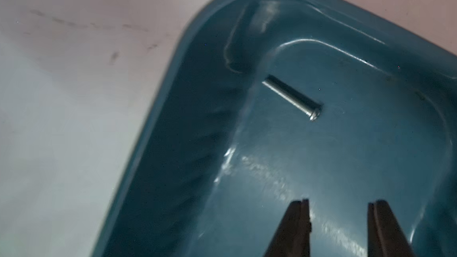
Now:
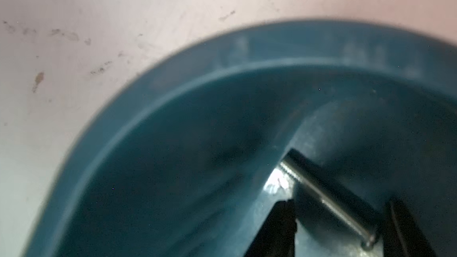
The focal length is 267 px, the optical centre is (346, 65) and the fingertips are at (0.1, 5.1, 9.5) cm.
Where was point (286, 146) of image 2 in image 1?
[264, 74]
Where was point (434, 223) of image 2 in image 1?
[346, 101]
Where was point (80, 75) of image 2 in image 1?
[142, 49]
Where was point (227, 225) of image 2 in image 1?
[232, 124]
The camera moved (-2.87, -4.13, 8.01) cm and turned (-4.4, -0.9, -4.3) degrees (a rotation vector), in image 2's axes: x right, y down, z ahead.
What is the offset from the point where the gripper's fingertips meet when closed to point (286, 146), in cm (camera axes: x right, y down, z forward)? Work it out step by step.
Same point in image 1: (264, 74)
Lens distortion: small
Without the rotation = (264, 74) rotated by (4.4, 0.9, 4.3) degrees = (269, 48)
Disparity in y = 48 - 146 = -98 px
Pixels from centre = 48 - 65 = -17 px
Depth = (focal length · move down - pixels from centre · move ahead) / disparity = (267 · (-4.13) - (-17) · 8.01) / (-98) = (-1102.71 - (-136.17)) / (-98) = -966.54 / (-98) = 9.9 cm
Right of the camera ≈ -2.2 cm
Down from the camera ≈ 2.8 cm
Offset = (right, down, depth) - fingertips = (-2.2, 2.8, 9.9) - (0.1, 5.1, 9.5) = (-2.3, -2.3, 0.4) cm
Would the fingertips close on that exact spot? no
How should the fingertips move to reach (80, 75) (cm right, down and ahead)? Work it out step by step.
Same point in image 1: (142, 49)
Lens distortion: small
Without the rotation = (142, 49) rotated by (4.4, 0.9, 4.3) degrees = (149, 13)
Disparity in x = 149 - 80 = 69 px
Pixels from centre = 149 - 346 = -197 px
Depth = (focal length · move right - pixels from centre · move ahead) / disparity = (267 · (-2.87) - (-197) · 8.01) / 69 = (-766.29 - (-1577.97)) / 69 = 811.68 / 69 = 11.8 cm
Right of the camera = (x - centre x) · depth / focal length = (80 - 346) · 11.8 / 267 = -11.8 cm
Down from the camera = (y - centre y) · depth / focal length = (75 - 65) · 11.8 / 267 = 0.4 cm
Offset = (right, down, depth) - fingertips = (-11.8, 0.4, 11.8) - (0.1, 5.1, 9.5) = (-11.9, -4.7, 2.3) cm
Would the fingertips close on that exact spot? no
